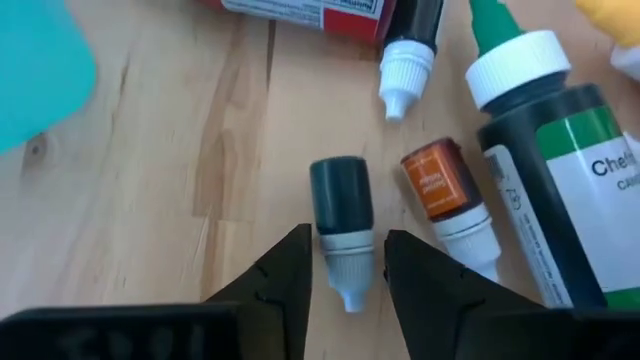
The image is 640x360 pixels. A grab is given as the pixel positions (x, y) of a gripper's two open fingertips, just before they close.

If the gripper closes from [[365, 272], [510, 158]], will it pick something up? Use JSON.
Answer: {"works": false, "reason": "blocked"}

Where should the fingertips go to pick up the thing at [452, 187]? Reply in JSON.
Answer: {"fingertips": [[393, 235], [499, 187]]}

